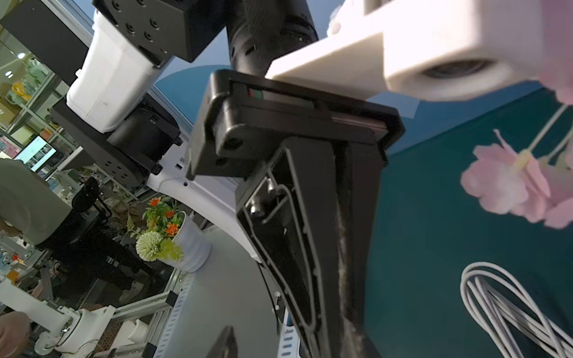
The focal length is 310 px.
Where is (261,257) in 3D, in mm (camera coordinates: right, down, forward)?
(-12, 35, 151)

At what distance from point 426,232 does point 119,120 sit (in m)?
0.46

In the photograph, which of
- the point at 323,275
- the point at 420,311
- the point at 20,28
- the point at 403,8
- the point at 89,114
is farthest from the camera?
the point at 20,28

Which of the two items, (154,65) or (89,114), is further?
(89,114)

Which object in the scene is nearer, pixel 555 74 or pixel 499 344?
pixel 555 74

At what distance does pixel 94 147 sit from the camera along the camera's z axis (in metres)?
0.37

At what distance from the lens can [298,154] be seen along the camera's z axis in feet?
0.41

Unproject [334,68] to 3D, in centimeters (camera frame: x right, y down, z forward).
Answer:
(1.8, -3.9, 11.6)

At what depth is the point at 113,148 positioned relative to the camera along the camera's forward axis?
37.1 centimetres

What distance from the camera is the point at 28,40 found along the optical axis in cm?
70.6

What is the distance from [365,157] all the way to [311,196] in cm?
3.2

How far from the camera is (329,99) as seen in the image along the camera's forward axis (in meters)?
0.13

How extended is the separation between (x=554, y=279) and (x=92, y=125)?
549 mm

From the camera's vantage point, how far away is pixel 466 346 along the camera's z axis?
1.212 ft

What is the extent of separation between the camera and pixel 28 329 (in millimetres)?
858

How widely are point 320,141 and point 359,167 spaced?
2.1 cm

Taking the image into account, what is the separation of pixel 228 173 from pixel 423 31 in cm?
10.2

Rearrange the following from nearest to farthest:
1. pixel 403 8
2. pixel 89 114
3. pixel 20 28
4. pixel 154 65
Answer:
1. pixel 403 8
2. pixel 154 65
3. pixel 89 114
4. pixel 20 28

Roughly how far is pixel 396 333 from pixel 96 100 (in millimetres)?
454

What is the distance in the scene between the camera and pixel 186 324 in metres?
0.73

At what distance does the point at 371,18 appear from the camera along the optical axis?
0.302 ft

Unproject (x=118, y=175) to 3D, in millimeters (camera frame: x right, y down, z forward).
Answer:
(-212, -5, 392)
